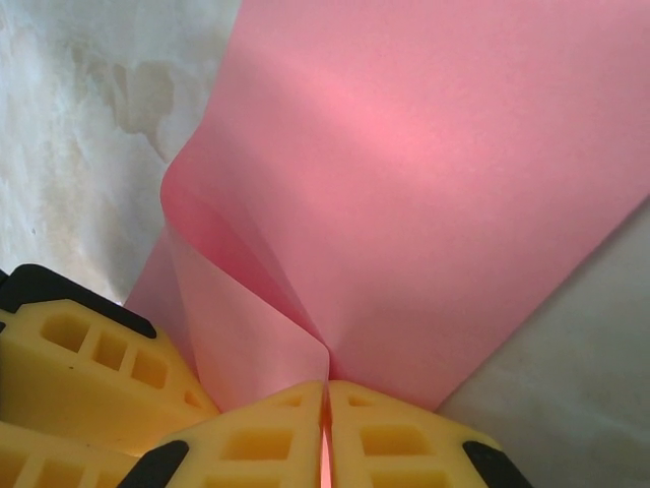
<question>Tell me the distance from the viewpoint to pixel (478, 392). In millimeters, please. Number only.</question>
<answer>73</answer>
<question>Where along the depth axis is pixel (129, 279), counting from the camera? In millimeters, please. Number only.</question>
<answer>150</answer>
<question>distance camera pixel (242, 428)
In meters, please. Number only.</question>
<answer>0.069</answer>
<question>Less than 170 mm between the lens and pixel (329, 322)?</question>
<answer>yes</answer>
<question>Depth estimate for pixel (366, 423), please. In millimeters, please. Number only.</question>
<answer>70</answer>
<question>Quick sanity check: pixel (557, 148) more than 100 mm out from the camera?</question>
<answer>no</answer>
